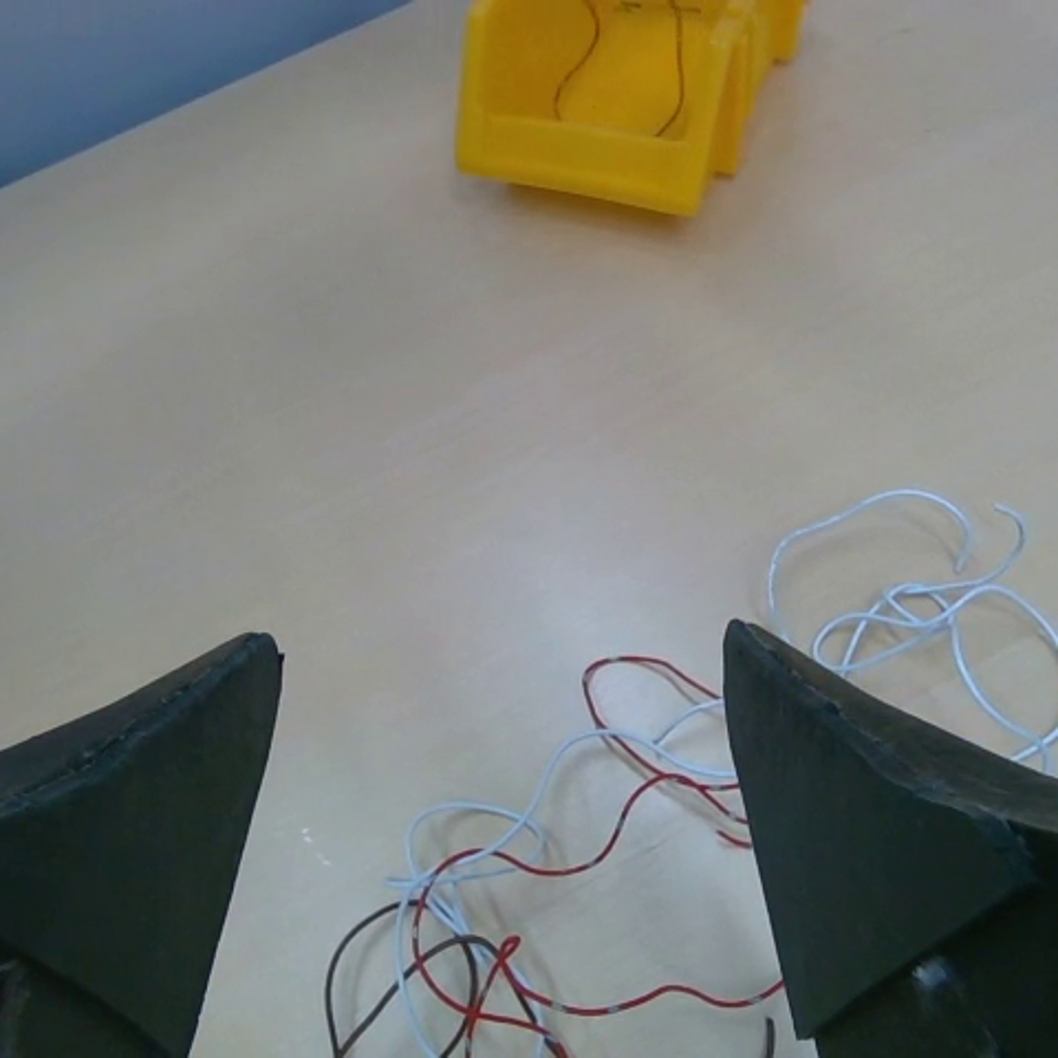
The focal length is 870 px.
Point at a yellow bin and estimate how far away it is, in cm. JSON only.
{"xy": [620, 100], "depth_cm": 44.7}
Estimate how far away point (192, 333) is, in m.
0.415
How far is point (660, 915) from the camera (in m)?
0.256
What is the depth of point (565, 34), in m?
0.443
